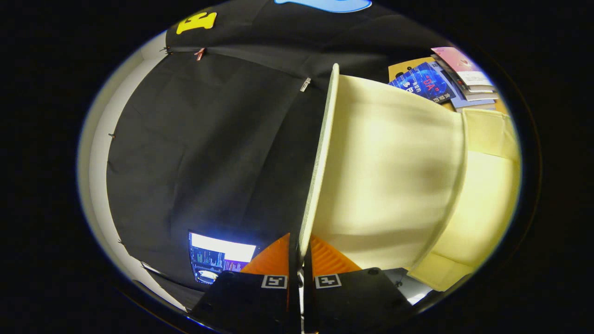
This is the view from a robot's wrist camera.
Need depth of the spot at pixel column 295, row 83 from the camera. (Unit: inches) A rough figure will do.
27 inches

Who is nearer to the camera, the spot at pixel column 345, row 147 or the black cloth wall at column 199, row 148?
The spot at pixel column 345, row 147

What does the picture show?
A fisheye view from a gripper with orange-tipped fingers shows a large cream-coloured object in front of black cloth, with books or papers to one side and a lit screen near the bottom.

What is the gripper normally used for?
Grasping and holding objects

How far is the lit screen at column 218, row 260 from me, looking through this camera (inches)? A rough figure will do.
23 inches

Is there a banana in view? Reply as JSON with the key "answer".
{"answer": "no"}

